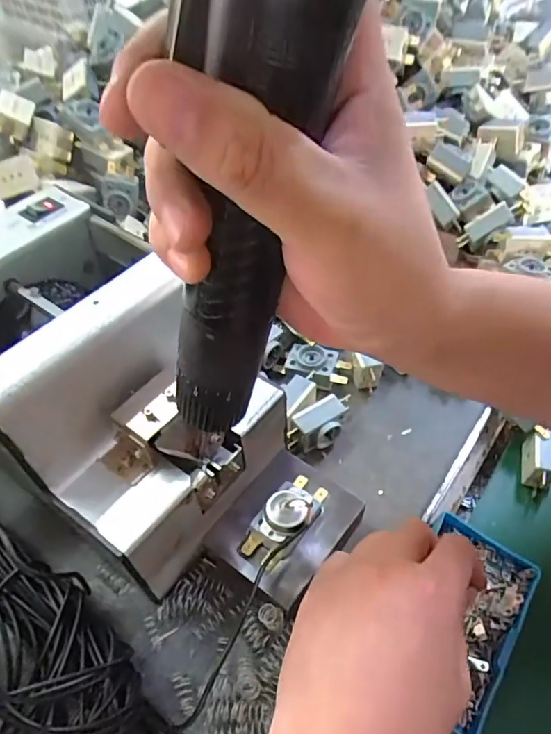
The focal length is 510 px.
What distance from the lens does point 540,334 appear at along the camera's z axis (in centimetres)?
19.9

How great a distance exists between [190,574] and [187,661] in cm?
4.7

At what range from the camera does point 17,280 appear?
28.6 cm

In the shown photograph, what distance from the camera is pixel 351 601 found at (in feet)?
0.723

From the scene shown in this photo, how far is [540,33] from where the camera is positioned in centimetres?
65.3

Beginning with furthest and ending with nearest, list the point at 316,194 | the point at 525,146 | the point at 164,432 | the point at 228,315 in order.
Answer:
1. the point at 525,146
2. the point at 164,432
3. the point at 228,315
4. the point at 316,194

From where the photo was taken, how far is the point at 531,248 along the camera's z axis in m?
0.431

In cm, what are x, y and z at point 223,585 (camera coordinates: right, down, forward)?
(-3.1, 13.1, 29.3)

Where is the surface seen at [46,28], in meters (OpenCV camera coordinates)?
(-0.779, -1.143, 1.853)

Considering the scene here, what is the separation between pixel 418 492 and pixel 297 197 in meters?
0.261

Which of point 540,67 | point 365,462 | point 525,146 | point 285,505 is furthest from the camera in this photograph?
point 540,67

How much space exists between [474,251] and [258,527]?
31.6cm

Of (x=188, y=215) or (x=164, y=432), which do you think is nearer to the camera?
(x=188, y=215)

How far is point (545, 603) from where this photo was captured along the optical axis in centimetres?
31.8

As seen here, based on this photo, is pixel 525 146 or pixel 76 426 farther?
pixel 525 146

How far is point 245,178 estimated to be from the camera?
0.125 meters

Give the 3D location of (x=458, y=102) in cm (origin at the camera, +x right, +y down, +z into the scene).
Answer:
(17.8, -25.3, 50.8)

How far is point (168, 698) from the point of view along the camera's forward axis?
10.20 inches

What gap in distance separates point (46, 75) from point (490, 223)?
1.437ft

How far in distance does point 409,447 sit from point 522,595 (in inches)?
4.63

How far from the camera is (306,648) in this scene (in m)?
0.213

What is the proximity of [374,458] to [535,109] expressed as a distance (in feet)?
1.377

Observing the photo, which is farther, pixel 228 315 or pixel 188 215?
pixel 228 315
